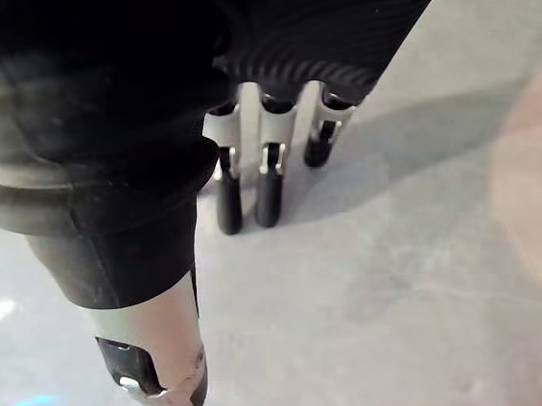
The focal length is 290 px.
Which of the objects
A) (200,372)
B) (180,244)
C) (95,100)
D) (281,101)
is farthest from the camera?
(281,101)

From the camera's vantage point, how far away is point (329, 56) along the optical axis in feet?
0.253

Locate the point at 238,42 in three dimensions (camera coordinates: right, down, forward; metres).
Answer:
(-0.007, -0.034, 0.061)

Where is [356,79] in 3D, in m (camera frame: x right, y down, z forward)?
(0.025, -0.036, 0.087)

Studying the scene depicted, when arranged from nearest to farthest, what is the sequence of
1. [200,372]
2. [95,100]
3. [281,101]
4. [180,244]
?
1. [95,100]
2. [180,244]
3. [200,372]
4. [281,101]

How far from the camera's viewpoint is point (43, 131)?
43 mm

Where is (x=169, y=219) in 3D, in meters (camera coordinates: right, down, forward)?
(-0.021, 0.004, 0.060)

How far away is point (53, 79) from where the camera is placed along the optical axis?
4.0cm

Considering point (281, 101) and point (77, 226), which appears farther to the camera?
point (281, 101)

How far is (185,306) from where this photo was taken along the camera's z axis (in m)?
0.074

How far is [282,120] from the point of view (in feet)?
0.414

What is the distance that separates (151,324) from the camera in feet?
0.225

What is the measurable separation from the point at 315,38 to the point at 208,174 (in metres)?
0.041

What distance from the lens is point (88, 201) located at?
5.0 centimetres

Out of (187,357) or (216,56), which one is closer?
(216,56)

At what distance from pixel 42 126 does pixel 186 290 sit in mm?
47

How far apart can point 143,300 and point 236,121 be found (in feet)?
0.314

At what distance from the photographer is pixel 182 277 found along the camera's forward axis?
0.069 meters

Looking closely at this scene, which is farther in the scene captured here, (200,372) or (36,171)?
(200,372)

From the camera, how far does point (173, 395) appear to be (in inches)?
3.20

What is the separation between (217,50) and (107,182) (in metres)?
0.032

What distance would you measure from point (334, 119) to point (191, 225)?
9.1 cm

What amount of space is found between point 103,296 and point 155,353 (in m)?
0.024
